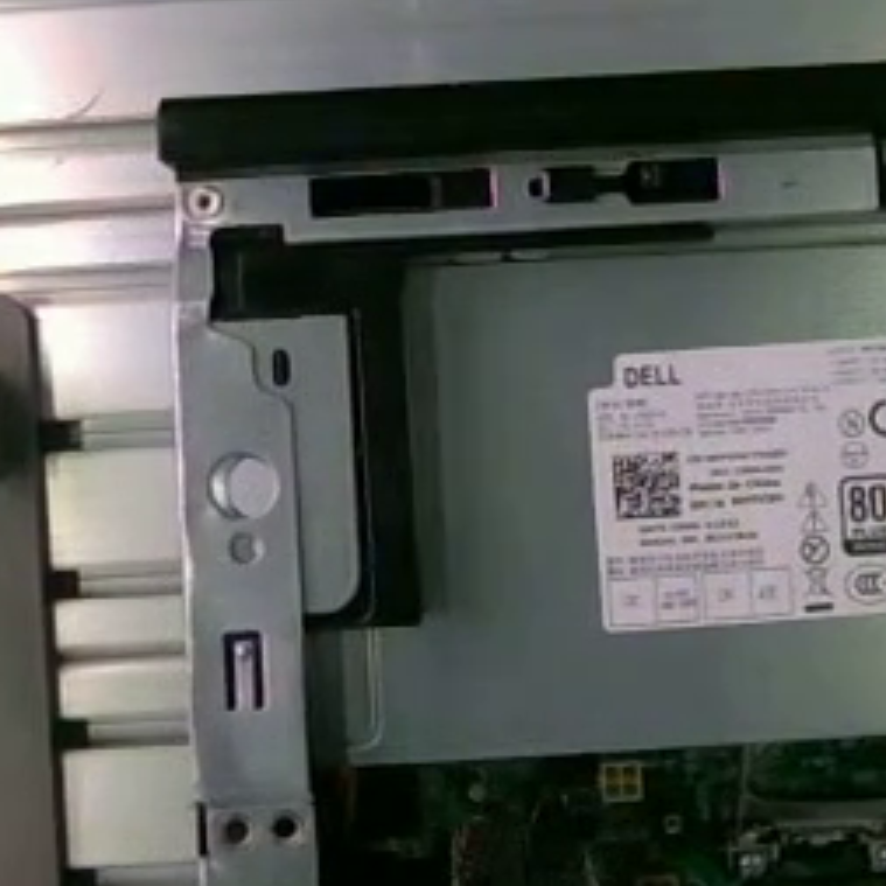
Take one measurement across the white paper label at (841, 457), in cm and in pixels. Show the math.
Real size ≈ 4.2 cm
Endpoints: (833, 344), (852, 613)
Apparent size = √((852 - 833)² + (613 - 344)²) = 270 px
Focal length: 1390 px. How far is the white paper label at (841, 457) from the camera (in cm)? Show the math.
Depth = focal length · real size / apparent size = 1390 · 4.2 / 270 = 21.6 cm
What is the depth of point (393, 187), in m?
0.206
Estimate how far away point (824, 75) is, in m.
0.206
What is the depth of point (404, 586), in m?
0.203
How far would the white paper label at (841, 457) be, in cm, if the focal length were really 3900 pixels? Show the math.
Depth = focal length · real size / apparent size = 3900 · 4.2 / 270 = 60.7 cm
